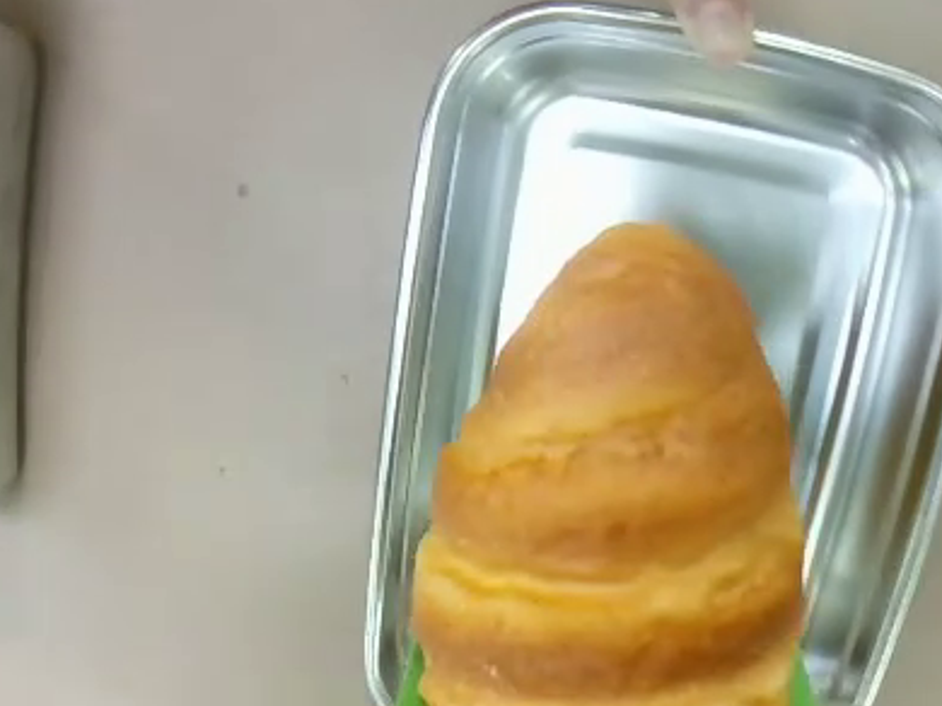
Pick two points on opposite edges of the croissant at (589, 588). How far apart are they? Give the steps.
True size ≈ 5.1 cm
Opposite edges: (416, 567), (802, 614)
Size in the image = √((802 − 416)² + (614 − 567)²) = 389 px
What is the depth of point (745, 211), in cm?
22.8
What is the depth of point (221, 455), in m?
0.258
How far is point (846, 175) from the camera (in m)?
0.221
